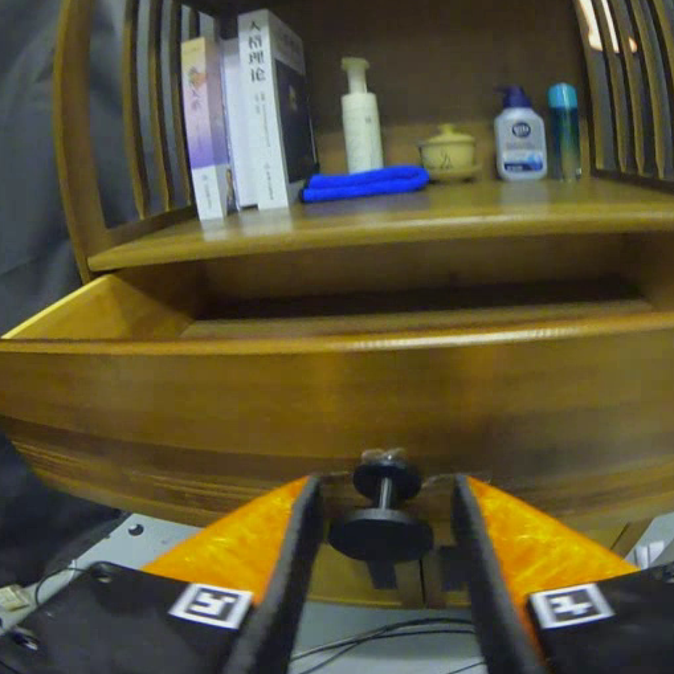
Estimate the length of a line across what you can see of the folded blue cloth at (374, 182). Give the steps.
True span ~ 13.4 cm
Edge pixels: (303, 190), (429, 176)
Apparent span = sqrt((429 - 303)**2 + (190 - 176)**2) = 127 px
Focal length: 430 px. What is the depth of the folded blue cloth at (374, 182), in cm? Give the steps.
Distance from the camera = focal length * true span / apparent span = 430 * 13.4 / 127 = 45.4 cm
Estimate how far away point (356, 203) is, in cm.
39.0
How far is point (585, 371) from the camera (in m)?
0.14
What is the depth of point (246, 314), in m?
0.45
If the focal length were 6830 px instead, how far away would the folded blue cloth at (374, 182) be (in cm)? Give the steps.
Distance from the camera = focal length * true span / apparent span = 6830 * 13.4 / 127 = 720.6 cm
